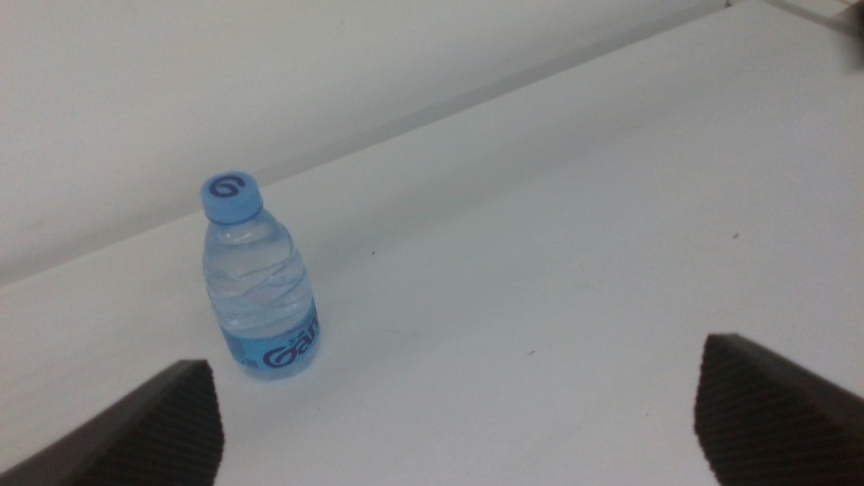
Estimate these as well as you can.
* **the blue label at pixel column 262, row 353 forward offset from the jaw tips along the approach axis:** 27 centimeters
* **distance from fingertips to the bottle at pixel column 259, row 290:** 29 centimeters
